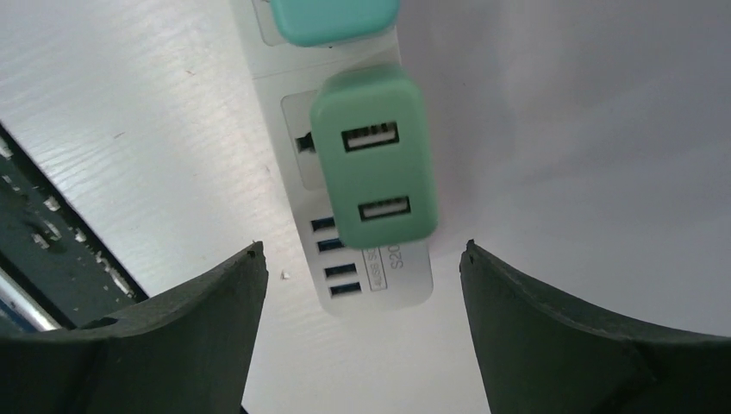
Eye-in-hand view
Operator: which is further from the gripper's fingertips, the teal plug at (333, 17) or the green plug at (372, 163)? give the object's name.
Robot: The teal plug
Operator: In image coordinates, must the white power strip at (379, 289) move up or down to reach the teal plug at (333, 17)?
Robot: Up
Operator: Look at the white power strip at (379, 289). Is the green plug at (372, 163) farther from the camera than that, or closer?
Robot: Closer
